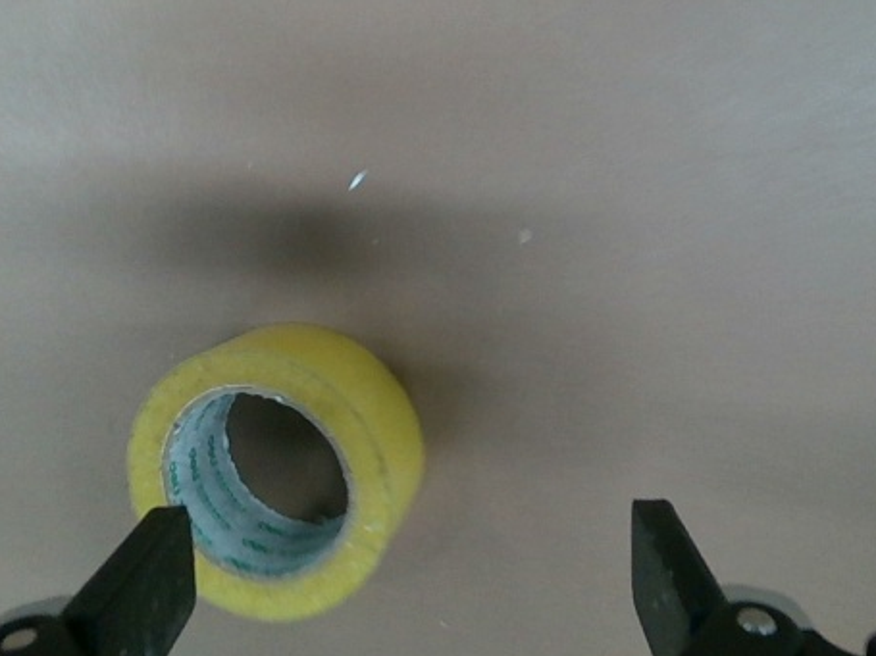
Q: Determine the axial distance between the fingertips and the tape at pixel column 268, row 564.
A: 10.4 cm.
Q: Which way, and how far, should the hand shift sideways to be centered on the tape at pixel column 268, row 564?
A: Left 6.0 cm.
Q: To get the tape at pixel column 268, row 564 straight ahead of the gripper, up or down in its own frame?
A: Down.
